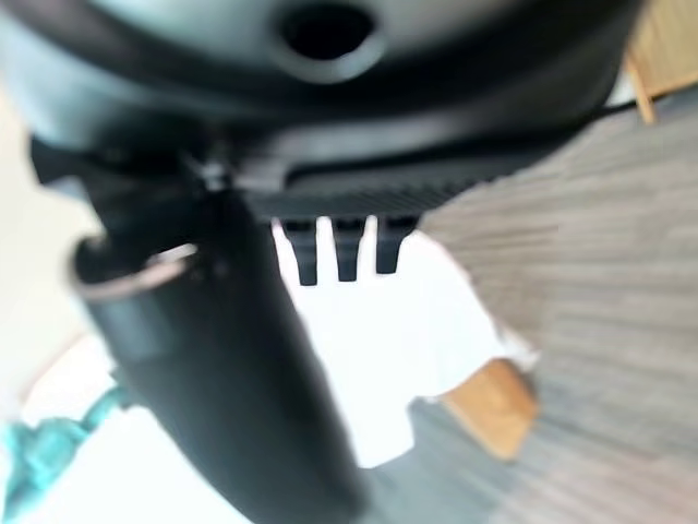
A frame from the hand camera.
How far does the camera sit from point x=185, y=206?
0.071m
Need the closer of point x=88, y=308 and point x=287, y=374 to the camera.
Point x=88, y=308
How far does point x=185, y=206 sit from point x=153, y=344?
0.031m
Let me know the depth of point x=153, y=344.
0.072m
